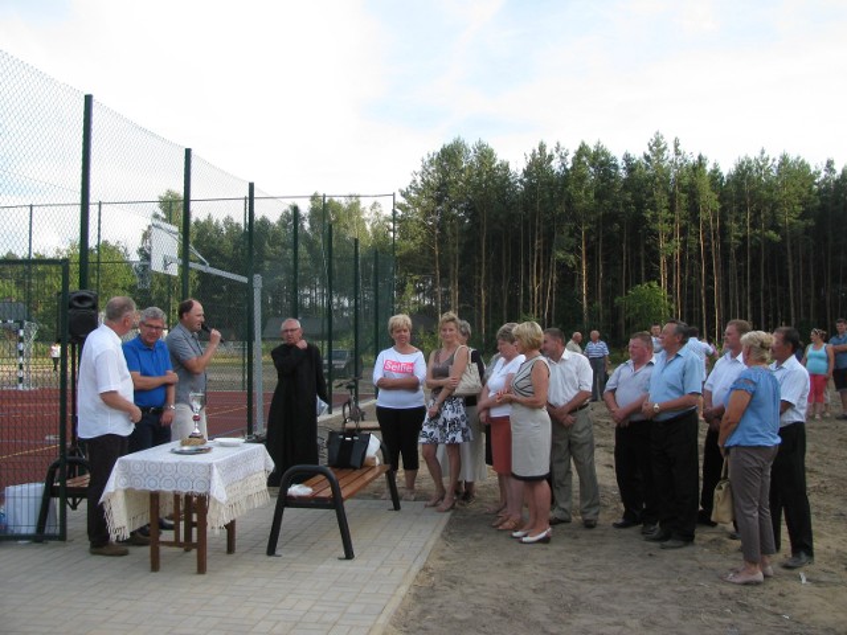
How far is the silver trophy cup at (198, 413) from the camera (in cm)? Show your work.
Endpoints: (197, 392), (197, 437)
True size ≈ 31.2 cm
Apparent size = 437 - 392 = 45 px
Focal length ≈ 770 px
Depth = focal length * true size / apparent size = 770 * 31.2 / 45 = 533.9 cm
